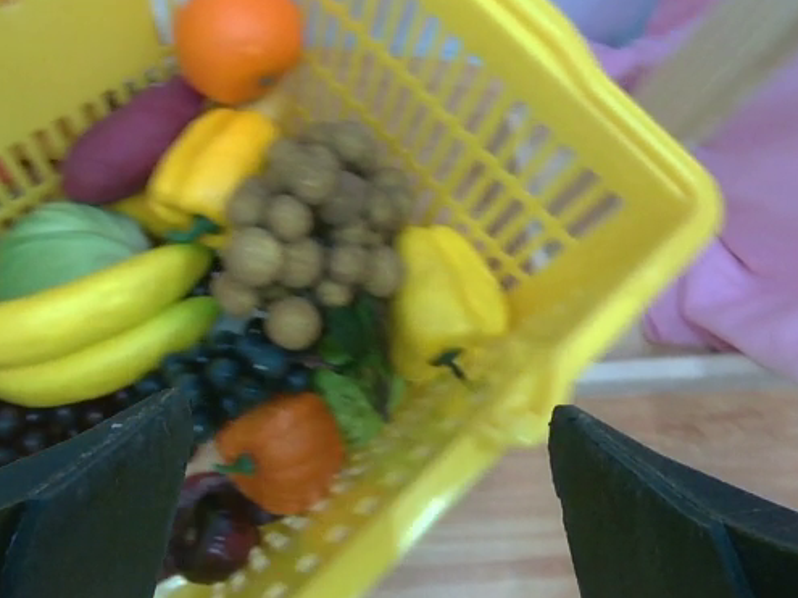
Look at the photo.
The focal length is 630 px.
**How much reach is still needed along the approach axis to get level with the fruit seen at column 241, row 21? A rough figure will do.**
272 mm

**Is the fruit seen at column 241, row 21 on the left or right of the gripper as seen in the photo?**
left

